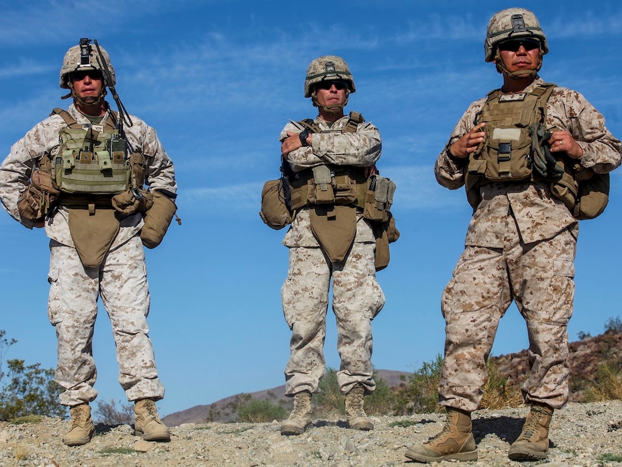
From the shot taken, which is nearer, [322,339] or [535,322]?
[535,322]

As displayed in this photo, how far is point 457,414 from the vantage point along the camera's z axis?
5.77 meters

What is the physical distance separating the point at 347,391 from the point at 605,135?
10.2 ft

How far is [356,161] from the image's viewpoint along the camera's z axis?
7339 millimetres

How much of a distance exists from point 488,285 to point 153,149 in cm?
344

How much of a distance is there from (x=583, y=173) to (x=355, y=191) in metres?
2.13

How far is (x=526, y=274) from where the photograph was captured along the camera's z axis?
230 inches

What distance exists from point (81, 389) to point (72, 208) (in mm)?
1543

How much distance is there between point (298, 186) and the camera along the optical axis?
24.8ft

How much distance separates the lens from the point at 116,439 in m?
7.31

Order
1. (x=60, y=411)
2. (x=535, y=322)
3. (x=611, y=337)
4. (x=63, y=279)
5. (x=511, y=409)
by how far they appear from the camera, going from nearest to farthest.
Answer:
(x=535, y=322), (x=63, y=279), (x=511, y=409), (x=60, y=411), (x=611, y=337)

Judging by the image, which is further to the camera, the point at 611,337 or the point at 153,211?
the point at 611,337

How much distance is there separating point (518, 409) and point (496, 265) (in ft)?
10.3

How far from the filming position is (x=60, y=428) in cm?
821

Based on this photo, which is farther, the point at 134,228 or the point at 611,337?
the point at 611,337

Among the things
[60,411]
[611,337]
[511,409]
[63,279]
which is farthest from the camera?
[611,337]

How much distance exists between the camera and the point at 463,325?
584 centimetres

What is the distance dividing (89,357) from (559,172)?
164 inches

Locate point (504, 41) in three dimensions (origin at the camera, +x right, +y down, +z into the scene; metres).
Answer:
(1.36, -1.35, 6.00)

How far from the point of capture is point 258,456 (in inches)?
256

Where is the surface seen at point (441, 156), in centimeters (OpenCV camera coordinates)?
(96, -57, 632)

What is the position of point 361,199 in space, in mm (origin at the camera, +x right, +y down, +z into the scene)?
(446, -298, 7534)

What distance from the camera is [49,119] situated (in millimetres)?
7590
